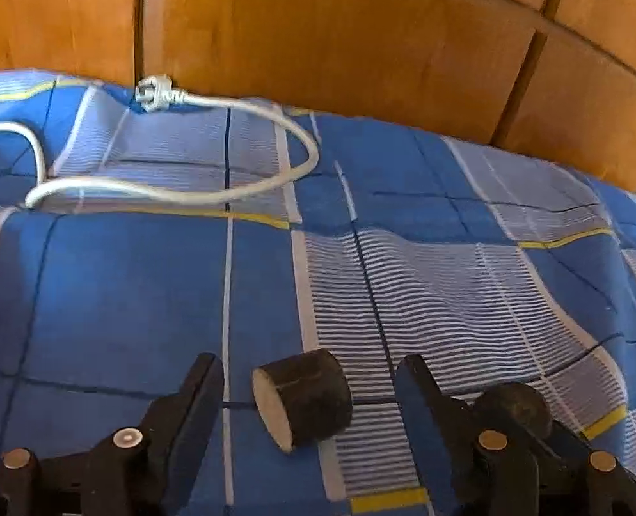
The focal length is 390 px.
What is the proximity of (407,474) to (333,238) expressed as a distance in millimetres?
135

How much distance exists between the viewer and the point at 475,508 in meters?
0.060

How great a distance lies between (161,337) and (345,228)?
0.125 metres

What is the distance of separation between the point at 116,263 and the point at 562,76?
0.474 meters

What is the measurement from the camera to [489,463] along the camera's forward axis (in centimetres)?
6.7

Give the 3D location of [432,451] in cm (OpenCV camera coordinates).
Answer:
(2.6, 4.3, 7.8)

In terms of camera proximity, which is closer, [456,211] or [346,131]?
[456,211]

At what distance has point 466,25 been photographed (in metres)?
0.312

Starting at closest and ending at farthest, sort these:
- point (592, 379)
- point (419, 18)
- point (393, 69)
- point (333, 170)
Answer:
point (592, 379) < point (333, 170) < point (419, 18) < point (393, 69)

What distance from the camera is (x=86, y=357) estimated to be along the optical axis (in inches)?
5.56

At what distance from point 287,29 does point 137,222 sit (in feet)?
0.718

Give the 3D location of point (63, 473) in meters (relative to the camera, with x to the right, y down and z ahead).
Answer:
(-0.053, 0.046, 0.061)

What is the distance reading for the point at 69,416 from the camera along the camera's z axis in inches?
4.81

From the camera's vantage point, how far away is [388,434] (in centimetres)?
15.3

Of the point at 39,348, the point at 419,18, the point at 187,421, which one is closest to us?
the point at 187,421

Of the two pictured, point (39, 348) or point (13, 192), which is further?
point (13, 192)

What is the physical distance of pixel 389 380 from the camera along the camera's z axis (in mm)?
173

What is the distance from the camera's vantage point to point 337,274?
21.0 centimetres

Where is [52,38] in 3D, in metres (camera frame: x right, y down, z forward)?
(-0.235, -0.196, 0.250)

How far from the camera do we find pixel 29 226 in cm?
16.5

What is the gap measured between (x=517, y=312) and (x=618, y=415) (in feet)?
0.312

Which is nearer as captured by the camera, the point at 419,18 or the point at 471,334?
the point at 471,334

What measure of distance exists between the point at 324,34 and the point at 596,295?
312 mm
